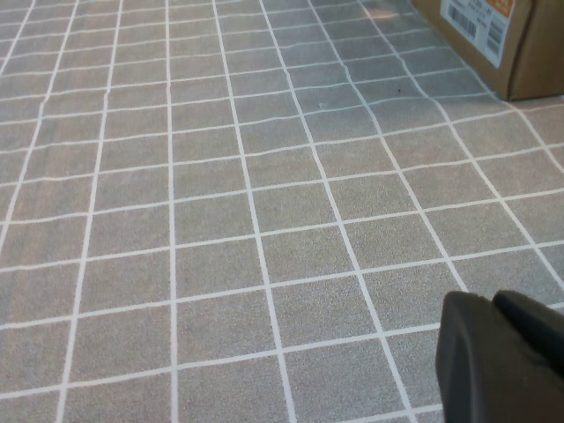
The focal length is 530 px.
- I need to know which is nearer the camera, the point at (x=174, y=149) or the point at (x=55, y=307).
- the point at (x=55, y=307)
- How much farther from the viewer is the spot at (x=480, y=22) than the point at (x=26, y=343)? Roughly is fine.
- 15 centimeters
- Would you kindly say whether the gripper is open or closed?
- It can't be told for certain, because only a dark part at the lower right corner is in view.
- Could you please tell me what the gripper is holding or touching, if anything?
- The gripper does not appear to be holding anything in the visible part of the photo.
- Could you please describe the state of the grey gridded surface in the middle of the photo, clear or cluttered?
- The middle of the gridded surface is clear, with nothing resting on it.
